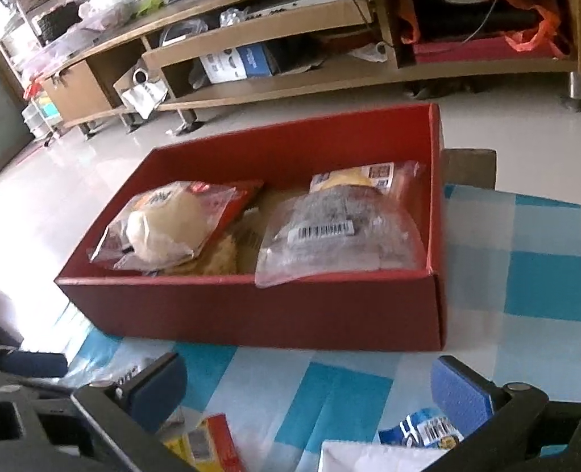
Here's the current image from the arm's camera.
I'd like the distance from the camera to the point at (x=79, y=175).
About 148.7 cm from the camera.
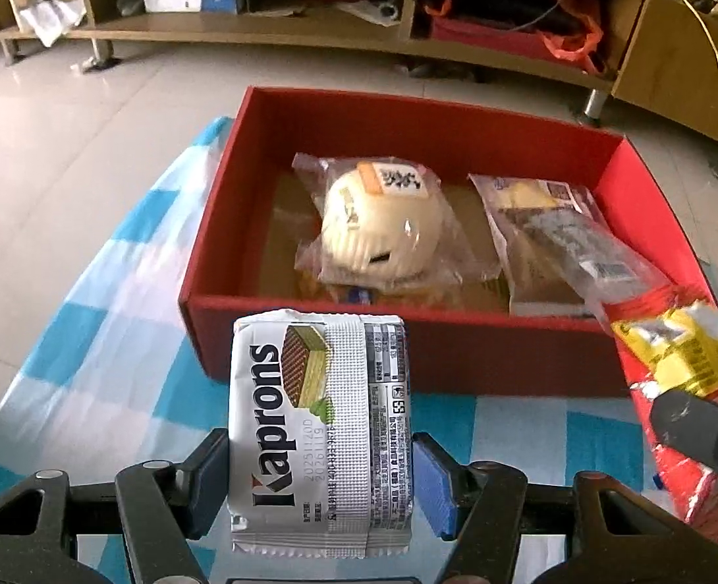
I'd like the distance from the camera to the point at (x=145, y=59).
About 99.4 cm from the camera.
